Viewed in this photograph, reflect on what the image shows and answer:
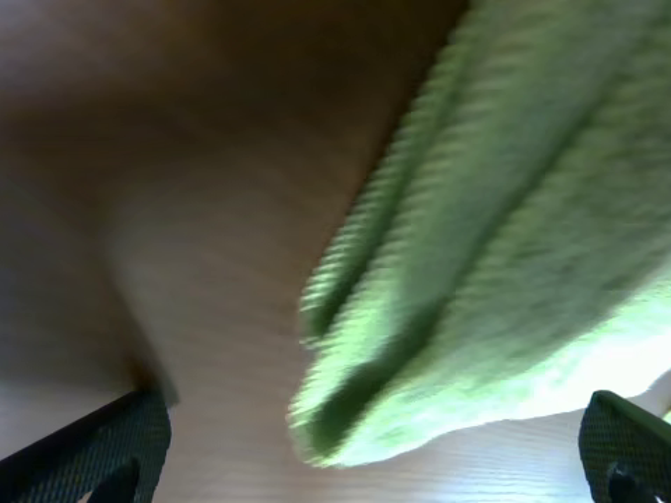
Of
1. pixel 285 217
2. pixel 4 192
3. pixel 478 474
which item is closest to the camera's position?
pixel 4 192

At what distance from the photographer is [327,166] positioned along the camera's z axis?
0.081m

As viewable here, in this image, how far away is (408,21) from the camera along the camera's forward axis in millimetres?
70

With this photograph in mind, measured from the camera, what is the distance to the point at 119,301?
0.082 m

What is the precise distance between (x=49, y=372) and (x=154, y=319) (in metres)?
0.020

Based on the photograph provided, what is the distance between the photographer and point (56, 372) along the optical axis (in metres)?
0.086

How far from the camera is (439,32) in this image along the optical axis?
7.3 cm

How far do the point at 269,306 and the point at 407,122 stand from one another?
1.85 inches

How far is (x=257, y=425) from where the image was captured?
124 millimetres

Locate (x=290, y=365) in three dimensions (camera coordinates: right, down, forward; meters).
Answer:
(-0.011, 0.028, 0.113)

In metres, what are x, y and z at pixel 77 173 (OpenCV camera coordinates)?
(-0.036, -0.011, 0.065)

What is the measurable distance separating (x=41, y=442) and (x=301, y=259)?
5.1 cm

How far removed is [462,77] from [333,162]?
0.086 ft

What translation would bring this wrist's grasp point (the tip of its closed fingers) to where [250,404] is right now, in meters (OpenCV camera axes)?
(-0.028, 0.005, 0.022)

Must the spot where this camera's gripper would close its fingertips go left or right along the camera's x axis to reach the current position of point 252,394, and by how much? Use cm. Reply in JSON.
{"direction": "left", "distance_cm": 2.7}

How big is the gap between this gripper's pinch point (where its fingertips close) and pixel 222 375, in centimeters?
3.4

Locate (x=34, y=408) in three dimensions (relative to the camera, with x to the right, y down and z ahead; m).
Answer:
(-0.057, 0.030, 0.089)

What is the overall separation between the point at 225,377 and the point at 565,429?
0.803ft

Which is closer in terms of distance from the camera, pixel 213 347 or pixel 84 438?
pixel 84 438

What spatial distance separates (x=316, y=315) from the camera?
10.1 cm

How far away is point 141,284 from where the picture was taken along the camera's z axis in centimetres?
8.1

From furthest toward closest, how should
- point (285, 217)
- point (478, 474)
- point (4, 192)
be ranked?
1. point (478, 474)
2. point (285, 217)
3. point (4, 192)

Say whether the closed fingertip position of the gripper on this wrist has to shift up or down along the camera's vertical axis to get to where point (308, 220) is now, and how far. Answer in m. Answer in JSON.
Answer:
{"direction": "up", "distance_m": 0.040}

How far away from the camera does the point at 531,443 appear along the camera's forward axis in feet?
0.834

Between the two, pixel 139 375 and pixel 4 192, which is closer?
pixel 4 192
